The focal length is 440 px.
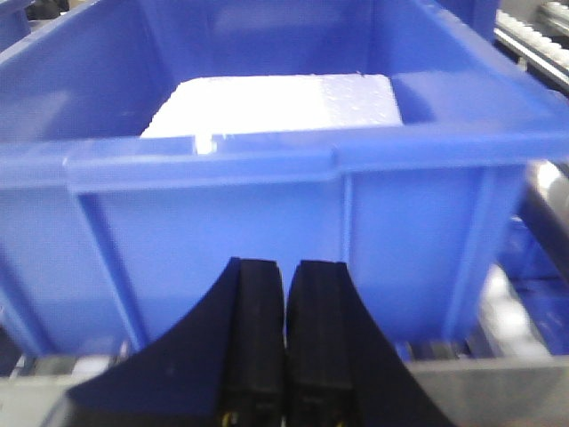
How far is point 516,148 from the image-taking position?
0.631 ft

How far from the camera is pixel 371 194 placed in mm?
224

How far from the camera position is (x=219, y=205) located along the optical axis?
22.5 centimetres

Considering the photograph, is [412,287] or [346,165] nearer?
[346,165]

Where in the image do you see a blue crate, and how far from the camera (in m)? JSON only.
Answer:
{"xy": [266, 160], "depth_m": 0.190}

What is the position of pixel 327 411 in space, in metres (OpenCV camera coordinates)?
(0.009, 0.037, 0.076)

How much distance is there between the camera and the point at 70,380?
0.939 ft

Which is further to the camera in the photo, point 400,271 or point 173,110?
point 173,110

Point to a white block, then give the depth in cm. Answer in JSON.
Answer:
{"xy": [276, 103], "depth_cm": 45.3}

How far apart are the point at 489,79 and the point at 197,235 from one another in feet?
0.613

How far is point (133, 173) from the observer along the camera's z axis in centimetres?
19.4

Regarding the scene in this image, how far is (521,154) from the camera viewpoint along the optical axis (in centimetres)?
19.5

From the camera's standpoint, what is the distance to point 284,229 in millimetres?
237

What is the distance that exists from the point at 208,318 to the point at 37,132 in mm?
290

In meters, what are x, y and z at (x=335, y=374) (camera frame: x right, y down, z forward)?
(0.011, 0.031, 0.076)

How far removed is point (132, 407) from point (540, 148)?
0.194 metres

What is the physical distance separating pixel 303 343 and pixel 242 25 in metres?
0.588

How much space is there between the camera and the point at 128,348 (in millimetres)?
300

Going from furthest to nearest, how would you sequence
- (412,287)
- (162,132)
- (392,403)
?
(162,132)
(412,287)
(392,403)
